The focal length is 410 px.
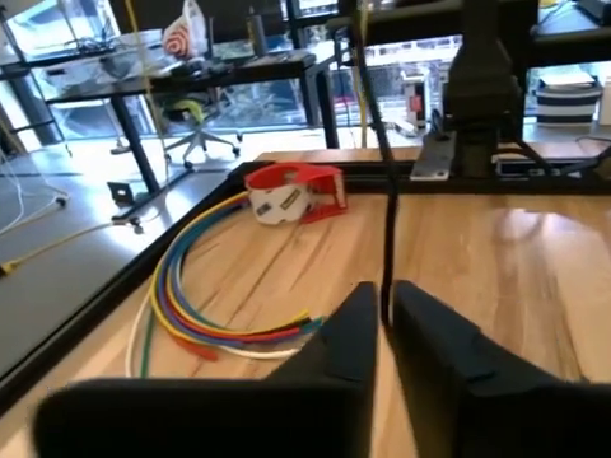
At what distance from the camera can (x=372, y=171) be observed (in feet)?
2.025

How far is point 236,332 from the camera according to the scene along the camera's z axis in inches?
14.83

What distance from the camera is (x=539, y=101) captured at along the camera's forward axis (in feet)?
8.179

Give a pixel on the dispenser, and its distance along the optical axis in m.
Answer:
(292, 191), 0.534 m

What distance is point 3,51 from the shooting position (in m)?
3.464

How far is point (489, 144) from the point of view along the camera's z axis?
505 millimetres

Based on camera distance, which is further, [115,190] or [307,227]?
[115,190]

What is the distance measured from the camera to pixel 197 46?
3.051 metres

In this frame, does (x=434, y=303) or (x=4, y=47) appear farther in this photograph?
(x=4, y=47)

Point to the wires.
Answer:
(171, 295)

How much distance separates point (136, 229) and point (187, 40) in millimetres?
1406

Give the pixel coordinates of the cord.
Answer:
(388, 275)

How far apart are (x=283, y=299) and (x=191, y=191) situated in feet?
8.973

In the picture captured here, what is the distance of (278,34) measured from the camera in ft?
10.059

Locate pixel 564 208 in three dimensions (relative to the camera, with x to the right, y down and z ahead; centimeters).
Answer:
(30.3, -2.5, 45.7)

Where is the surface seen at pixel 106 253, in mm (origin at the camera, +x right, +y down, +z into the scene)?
(-1127, 142, 2418)

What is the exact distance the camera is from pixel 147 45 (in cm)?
269.9

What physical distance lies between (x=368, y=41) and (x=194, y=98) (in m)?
2.676

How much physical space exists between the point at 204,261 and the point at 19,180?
4.209m

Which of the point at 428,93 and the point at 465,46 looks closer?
the point at 465,46
